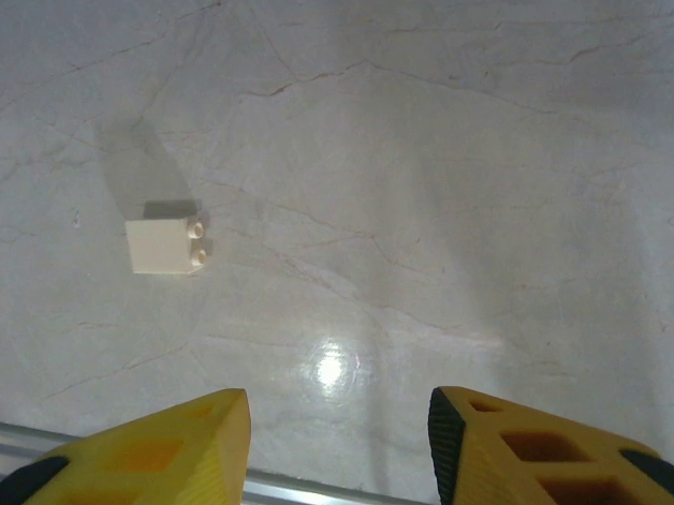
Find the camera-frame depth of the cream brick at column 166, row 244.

236mm

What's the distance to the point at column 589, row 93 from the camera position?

183mm

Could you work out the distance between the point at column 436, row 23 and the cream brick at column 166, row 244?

179mm

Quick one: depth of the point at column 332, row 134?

215mm

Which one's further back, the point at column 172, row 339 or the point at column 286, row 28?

the point at column 172, row 339

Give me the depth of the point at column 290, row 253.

235mm

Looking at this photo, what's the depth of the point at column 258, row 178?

230mm

